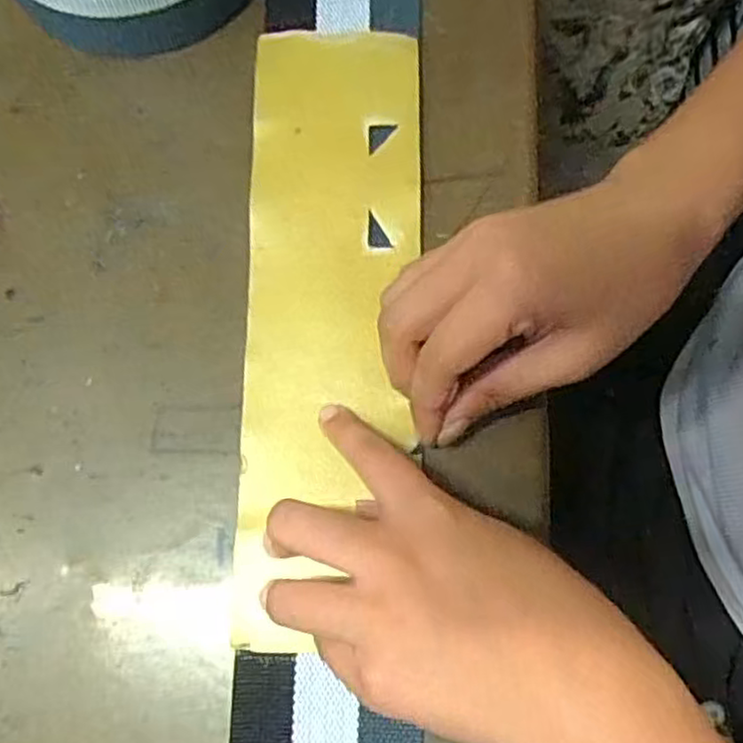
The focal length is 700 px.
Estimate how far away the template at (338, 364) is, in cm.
30.6
